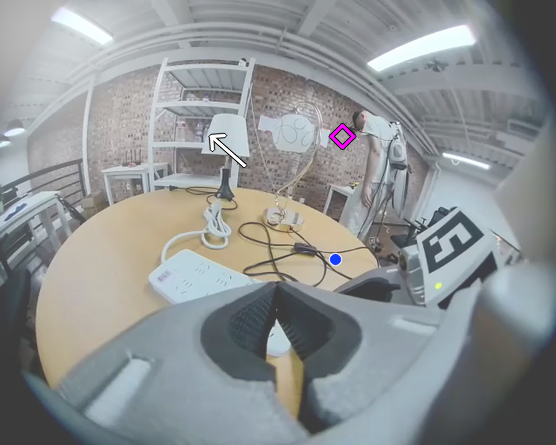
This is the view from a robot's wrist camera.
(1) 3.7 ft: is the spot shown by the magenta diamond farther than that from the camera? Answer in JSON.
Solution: {"estimate": true}
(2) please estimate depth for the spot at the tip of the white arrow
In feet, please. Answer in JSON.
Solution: {"estimate_ft": 1.4}
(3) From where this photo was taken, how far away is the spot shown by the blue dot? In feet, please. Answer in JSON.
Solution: {"estimate_ft": 1.0}
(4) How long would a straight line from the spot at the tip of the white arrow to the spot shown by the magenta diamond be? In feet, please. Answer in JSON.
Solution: {"estimate_ft": 7.7}
